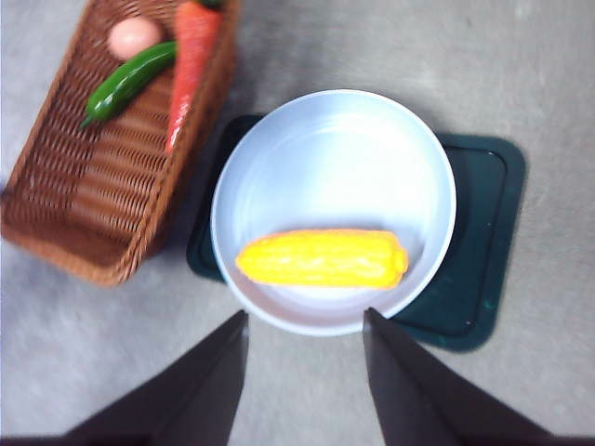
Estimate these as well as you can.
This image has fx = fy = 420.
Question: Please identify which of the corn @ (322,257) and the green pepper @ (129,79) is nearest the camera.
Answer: The corn

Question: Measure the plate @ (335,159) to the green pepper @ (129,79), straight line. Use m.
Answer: 0.229 metres

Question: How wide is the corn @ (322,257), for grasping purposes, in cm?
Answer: 4.3 centimetres

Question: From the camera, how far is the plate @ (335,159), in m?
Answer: 0.363 metres

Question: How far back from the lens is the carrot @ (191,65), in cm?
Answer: 37.1 centimetres

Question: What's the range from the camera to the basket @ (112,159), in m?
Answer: 0.446 metres

